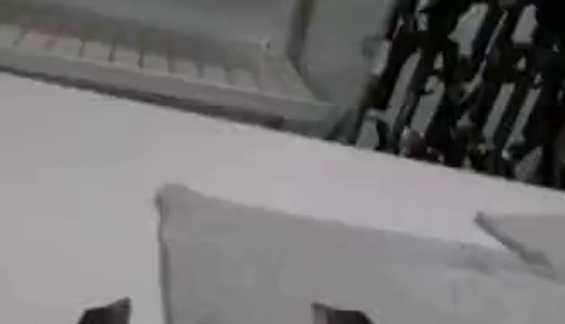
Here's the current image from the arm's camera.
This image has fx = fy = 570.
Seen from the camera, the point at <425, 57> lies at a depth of 127cm.
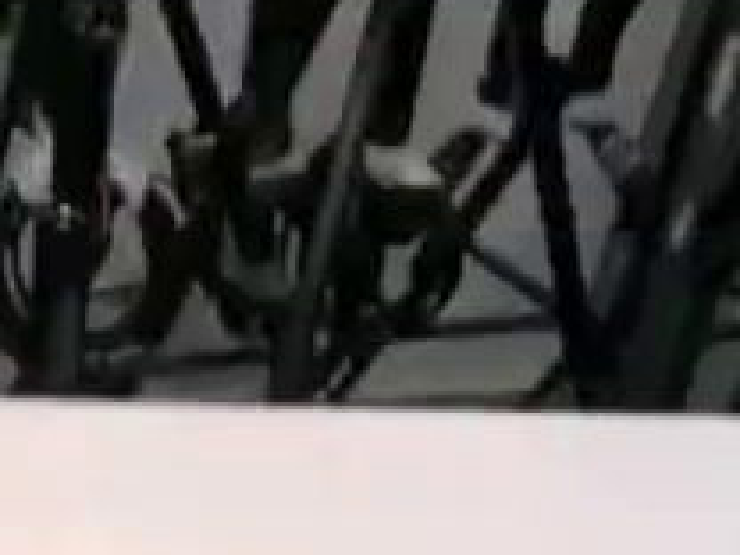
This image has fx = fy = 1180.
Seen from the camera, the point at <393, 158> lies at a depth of 98cm.
